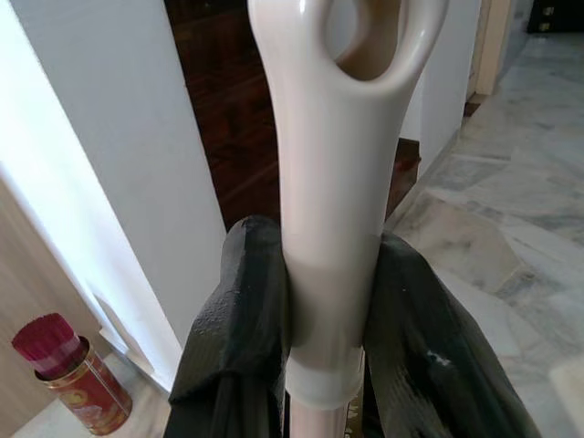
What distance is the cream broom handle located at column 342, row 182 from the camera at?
around 0.062 m
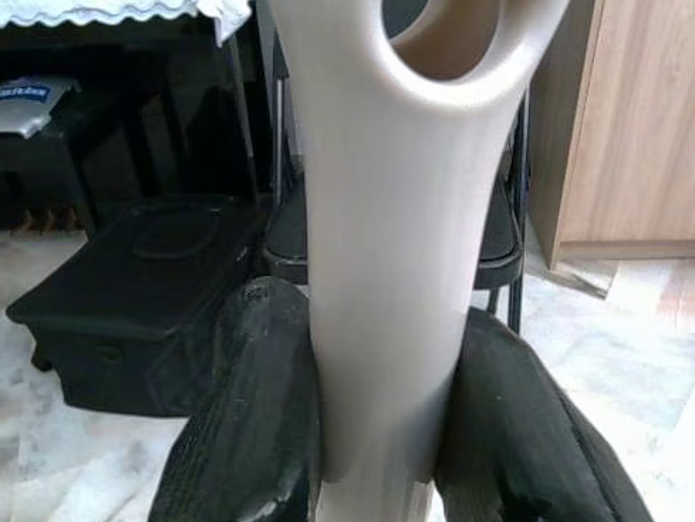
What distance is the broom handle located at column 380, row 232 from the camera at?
around 0.065 m
